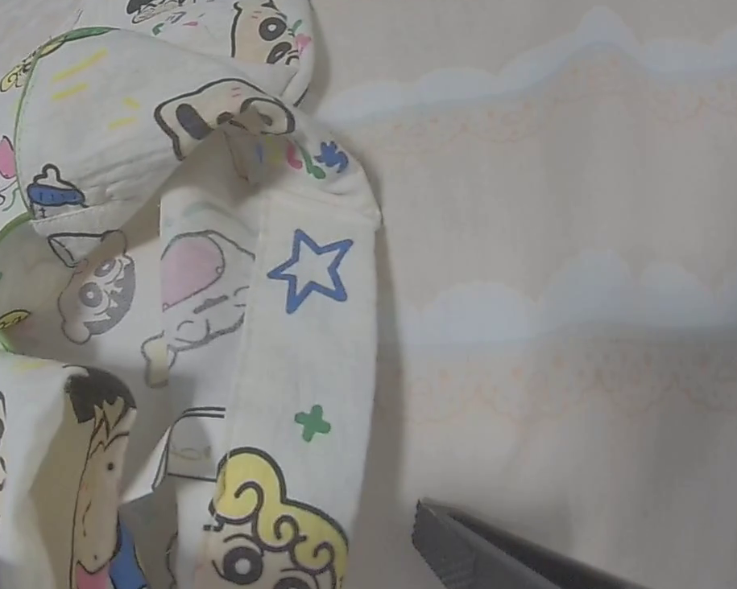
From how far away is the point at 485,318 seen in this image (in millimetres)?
106

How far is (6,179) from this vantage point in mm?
172

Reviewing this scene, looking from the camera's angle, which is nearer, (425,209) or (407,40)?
(425,209)

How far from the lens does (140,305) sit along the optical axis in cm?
12.4

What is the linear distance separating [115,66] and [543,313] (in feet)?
0.426

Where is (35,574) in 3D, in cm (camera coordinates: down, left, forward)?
(5.2, 5.5, 4.8)

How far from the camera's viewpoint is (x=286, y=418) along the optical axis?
91mm

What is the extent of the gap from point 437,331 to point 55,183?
114mm

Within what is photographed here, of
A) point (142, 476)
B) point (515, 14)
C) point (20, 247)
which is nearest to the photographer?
point (142, 476)

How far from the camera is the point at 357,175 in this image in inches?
4.80

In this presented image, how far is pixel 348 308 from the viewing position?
10.8 cm

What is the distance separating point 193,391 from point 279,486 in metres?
0.032

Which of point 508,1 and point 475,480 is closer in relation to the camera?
point 475,480

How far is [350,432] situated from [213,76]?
97mm

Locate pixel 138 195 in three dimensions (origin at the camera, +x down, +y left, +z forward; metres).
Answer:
(-0.031, 0.068, 0.111)

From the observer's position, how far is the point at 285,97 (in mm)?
136

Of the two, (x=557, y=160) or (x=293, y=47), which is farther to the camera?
(x=293, y=47)

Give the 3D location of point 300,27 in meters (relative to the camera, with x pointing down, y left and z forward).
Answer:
(-0.102, 0.019, 0.145)

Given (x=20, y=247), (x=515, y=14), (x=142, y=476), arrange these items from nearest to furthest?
(x=142, y=476) → (x=20, y=247) → (x=515, y=14)

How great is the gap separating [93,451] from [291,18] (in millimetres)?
165

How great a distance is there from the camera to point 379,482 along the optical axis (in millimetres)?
96

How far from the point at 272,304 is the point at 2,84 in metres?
0.279

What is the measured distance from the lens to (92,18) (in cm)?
18.4
